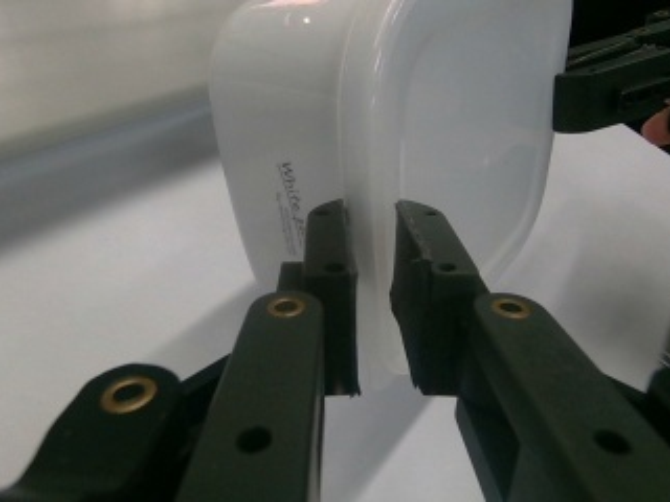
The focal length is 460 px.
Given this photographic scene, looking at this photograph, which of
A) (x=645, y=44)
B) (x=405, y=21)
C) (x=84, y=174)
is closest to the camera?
(x=405, y=21)

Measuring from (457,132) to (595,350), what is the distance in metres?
0.191

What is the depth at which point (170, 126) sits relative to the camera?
0.255 m

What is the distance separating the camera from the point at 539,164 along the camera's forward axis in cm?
18.1

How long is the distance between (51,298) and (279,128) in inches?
4.86

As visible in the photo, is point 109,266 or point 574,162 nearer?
point 109,266

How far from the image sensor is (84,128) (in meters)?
0.219

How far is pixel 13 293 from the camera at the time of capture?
0.570ft

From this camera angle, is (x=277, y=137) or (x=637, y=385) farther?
(x=637, y=385)

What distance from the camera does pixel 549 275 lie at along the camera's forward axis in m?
0.287

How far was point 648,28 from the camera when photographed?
18.9 cm

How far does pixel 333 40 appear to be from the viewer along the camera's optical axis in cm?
10.5

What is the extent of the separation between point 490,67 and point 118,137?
189mm

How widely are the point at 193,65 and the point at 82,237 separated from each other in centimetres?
12.9

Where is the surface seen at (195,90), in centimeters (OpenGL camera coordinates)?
(-7.9, 9.1, -26.0)

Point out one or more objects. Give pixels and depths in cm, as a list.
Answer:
- container (442,126): 13.1 cm

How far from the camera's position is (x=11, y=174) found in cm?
20.4

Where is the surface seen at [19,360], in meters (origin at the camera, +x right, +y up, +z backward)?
(-0.111, -0.039, -0.160)
